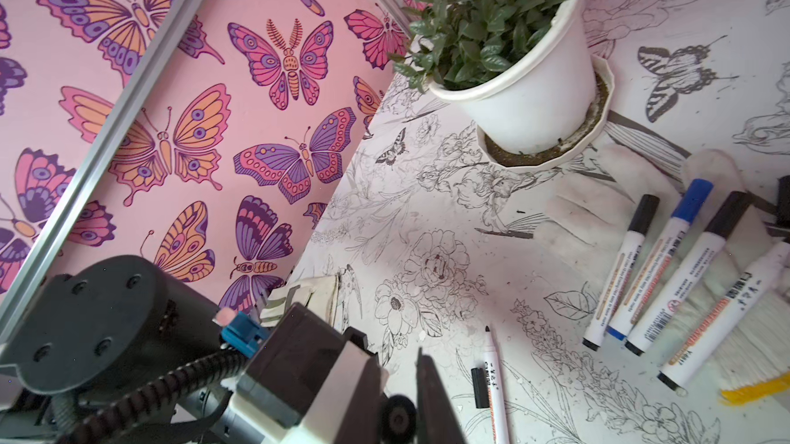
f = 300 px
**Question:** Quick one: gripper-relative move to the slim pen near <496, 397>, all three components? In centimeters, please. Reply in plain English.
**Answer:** The three-part move needed to put the fingertips on the slim pen near <496, 397> is 9.7 centimetres right, 20.1 centimetres down and 12.3 centimetres forward.

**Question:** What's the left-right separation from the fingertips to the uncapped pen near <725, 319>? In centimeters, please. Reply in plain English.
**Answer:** To line the gripper up with the uncapped pen near <725, 319>, it needs to move 22.8 centimetres right.

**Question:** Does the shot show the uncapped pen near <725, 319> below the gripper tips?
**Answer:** No.

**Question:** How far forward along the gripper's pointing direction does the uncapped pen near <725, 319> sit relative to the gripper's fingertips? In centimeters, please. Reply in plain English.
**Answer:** Projected onto the approach axis, the distance from the fingertips to the uncapped pen near <725, 319> comes to 9.3 centimetres.

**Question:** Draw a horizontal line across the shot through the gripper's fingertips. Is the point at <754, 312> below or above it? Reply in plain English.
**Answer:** In the shot, the point at <754, 312> is above the gripper's fingertips.

